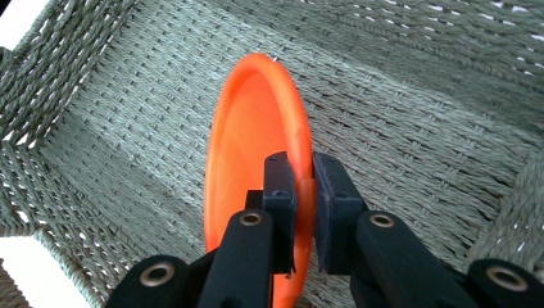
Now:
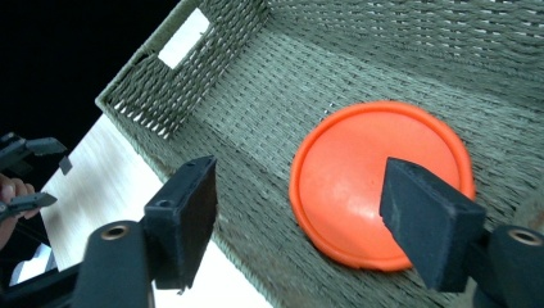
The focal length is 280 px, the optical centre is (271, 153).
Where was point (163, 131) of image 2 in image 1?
[25, 139]
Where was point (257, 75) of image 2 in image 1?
[152, 53]
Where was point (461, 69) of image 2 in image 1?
[407, 55]
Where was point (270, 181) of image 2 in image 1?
[176, 209]
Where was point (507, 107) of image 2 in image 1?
[460, 110]
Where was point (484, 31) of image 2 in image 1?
[440, 9]
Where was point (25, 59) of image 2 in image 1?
out of view
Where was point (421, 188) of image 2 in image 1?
on the gripper
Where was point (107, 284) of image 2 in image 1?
on the gripper
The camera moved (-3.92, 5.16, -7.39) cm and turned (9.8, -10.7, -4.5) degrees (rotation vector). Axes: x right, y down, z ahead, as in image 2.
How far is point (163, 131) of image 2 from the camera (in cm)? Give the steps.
In image 1: (25, 139)
Lens distortion: small
Corrected for the turn = (25, 139) rotated by (-9.8, 10.7, 4.5) degrees = (105, 171)
Disparity in x = 105 - 163 = -58 px
Pixels from centre = 105 - 271 = -166 px
Depth = (focal length × move right - pixels from centre × move ahead) / disparity = (280 × (-3.92) - (-166) × (-7.39)) / (-58) = (-1097.6 - 1226.74) / (-58) = -2324.34 / (-58) = 40.1 cm
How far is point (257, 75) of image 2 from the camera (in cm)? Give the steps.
In image 1: (152, 53)
Lens distortion: small
Corrected for the turn = (152, 53) rotated by (-9.8, 10.7, 4.5) degrees = (219, 102)
Disparity in x = 219 - 257 = -38 px
Pixels from centre = 219 - 271 = -52 px
Depth = (focal length × move right - pixels from centre × move ahead) / disparity = (280 × (-3.92) - (-52) × (-7.39)) / (-38) = (-1097.6 - 384.28) / (-38) = -1481.88 / (-38) = 39.0 cm
